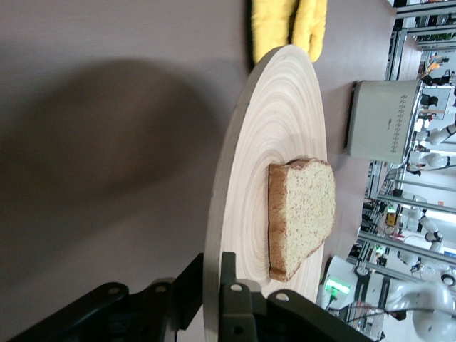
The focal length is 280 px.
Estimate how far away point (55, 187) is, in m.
0.189
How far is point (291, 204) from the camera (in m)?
0.259
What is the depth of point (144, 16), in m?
0.224
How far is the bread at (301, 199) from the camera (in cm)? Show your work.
Physical size ≈ 10.7 cm
Endpoints: (301, 159), (301, 262)
Size in pixels = 262 − 159 = 103 px
Distance from the camera = focal length × physical size / size in pixels = 280 × 10.7 / 103 = 29.1 cm
